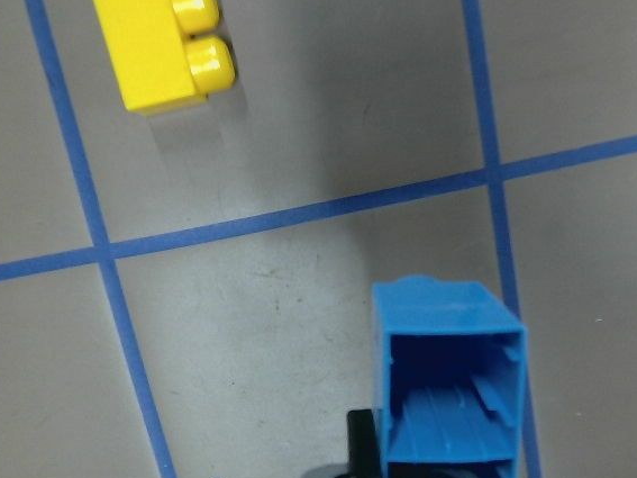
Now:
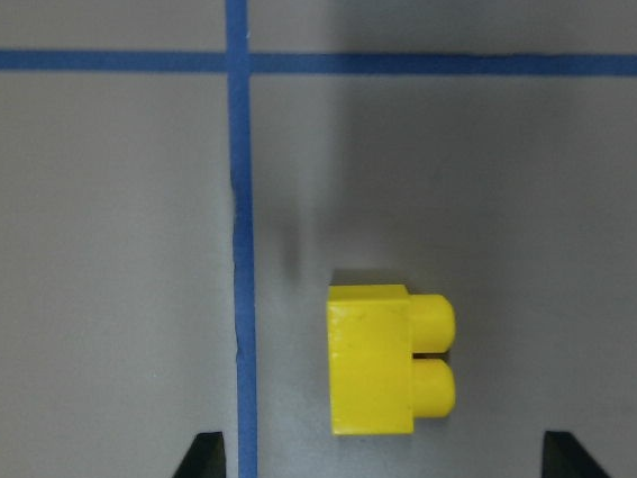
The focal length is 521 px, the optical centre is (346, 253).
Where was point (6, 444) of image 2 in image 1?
out of view
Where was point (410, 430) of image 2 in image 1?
[191, 90]
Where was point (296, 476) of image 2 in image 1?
[130, 191]
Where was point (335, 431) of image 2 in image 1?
[130, 104]
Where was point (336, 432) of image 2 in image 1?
[132, 105]
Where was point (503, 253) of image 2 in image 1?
out of view
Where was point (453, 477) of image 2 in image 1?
[266, 161]
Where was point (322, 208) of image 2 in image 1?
out of view
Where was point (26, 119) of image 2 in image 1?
out of view
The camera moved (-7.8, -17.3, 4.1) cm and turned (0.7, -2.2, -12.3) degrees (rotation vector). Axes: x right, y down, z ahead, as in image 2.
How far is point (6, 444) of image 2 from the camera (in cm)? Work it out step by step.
In image 1: out of view, so can't triangulate
Depth by eye ≈ 26.7 cm
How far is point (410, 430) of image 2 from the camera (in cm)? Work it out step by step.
In image 1: (191, 90)
Lens distortion: small
Corrected for the turn = (191, 90) rotated by (-0.7, 2.2, 12.3) degrees = (250, 72)
Disparity in y = 72 − 430 = -358 px
Pixels from centre = 72 − 253 = -181 px
Depth = (focal length × move down − pixels from centre × move ahead) / disparity = (521 × (-17.3) − (-181) × 4.1) / (-358) = (-9013.3 − (-742.1)) / (-358) = -8271.2 / (-358) = 23.1 cm
